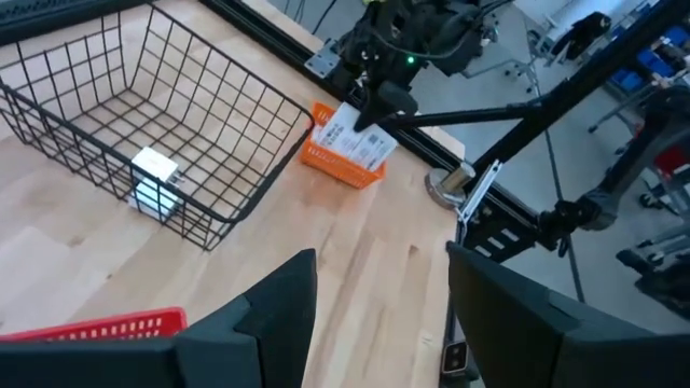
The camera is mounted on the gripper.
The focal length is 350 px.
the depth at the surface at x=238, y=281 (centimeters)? 42.1 cm, roughly.
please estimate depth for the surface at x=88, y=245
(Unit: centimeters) The surface at x=88, y=245 sits about 36.2 cm away.
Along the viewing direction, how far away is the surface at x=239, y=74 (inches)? Roughly 25.1 in from the viewpoint.
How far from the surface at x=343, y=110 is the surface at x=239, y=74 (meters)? Estimated: 0.227 m.
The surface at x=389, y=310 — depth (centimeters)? Roughly 50.9 cm.
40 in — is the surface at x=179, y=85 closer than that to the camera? yes
